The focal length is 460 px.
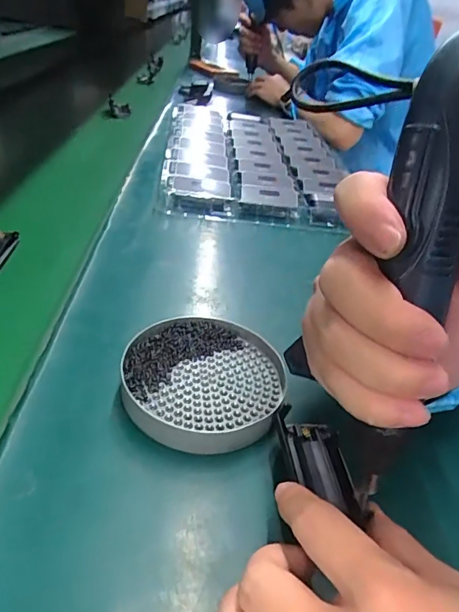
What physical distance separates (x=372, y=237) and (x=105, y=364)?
221mm

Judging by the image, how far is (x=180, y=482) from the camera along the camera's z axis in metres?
0.27

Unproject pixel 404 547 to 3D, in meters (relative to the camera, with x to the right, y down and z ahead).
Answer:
(0.085, 0.118, 0.223)

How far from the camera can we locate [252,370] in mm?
340

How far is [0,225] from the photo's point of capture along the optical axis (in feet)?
3.31

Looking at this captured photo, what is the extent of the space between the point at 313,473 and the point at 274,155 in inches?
22.54

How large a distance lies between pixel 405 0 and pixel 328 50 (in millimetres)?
233

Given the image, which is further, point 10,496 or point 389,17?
point 389,17

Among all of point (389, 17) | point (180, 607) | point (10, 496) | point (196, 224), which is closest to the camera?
point (180, 607)

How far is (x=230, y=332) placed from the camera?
36.4 cm

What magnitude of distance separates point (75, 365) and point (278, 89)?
3.484 feet

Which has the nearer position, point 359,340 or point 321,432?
point 359,340

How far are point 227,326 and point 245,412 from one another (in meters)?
0.08

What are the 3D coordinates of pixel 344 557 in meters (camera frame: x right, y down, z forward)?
(0.044, 0.097, 0.177)

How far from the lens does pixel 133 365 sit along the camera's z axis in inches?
12.58

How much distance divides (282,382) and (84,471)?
0.15 metres

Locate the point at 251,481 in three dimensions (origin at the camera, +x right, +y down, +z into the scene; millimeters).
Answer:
(13, 105, 274)

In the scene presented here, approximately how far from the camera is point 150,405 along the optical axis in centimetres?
29.7

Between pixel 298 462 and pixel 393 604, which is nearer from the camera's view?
pixel 393 604

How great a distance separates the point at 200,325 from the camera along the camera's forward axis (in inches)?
14.27

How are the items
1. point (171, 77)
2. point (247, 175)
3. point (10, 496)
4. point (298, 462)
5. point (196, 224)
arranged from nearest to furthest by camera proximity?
point (10, 496) → point (298, 462) → point (196, 224) → point (247, 175) → point (171, 77)

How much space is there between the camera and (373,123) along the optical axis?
3.047 feet

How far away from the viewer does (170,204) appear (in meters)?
0.57
